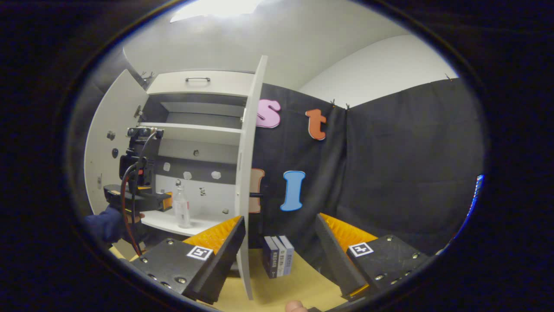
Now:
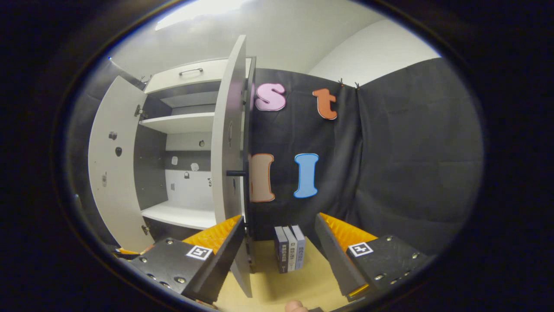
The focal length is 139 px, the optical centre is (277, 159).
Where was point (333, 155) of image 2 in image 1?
[319, 173]
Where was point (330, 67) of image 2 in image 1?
[320, 87]
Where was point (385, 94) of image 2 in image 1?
[373, 119]
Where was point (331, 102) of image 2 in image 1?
[322, 123]
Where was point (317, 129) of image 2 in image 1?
[306, 148]
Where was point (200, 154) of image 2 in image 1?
[193, 163]
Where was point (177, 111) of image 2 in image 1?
[174, 116]
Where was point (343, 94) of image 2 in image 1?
[333, 115]
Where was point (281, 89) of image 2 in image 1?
[277, 106]
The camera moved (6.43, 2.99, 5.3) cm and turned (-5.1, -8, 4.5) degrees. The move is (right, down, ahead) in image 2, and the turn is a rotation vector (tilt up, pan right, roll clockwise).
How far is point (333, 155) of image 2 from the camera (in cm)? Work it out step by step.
Same point in image 1: (319, 173)
Lens distortion: small
Without the rotation = (319, 173) rotated by (5.1, 8, -4.5) degrees = (342, 157)
Parallax in x = 342 - 333 = 9 px, too small to triangulate
Depth ≈ 87.0 cm
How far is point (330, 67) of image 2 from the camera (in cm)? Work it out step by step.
Same point in image 1: (320, 87)
Lens distortion: too large to triangulate
Depth ≈ 149.9 cm
